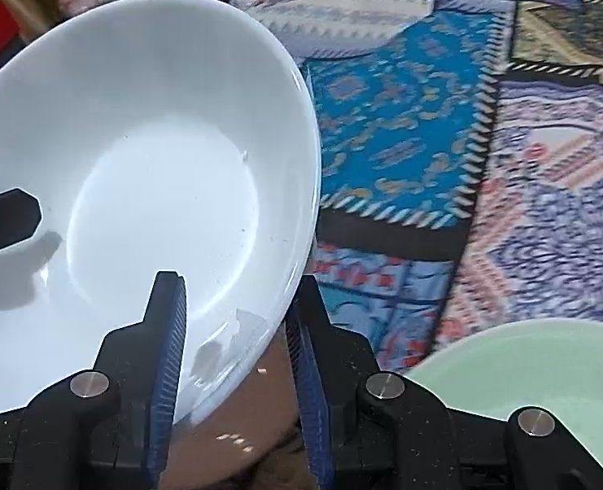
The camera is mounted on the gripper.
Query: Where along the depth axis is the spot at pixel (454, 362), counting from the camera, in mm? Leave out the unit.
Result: 226
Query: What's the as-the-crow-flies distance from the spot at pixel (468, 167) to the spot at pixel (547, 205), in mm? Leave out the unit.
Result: 70
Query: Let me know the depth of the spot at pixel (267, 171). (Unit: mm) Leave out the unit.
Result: 144
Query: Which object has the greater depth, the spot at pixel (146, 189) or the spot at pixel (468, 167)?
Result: spot at pixel (468, 167)
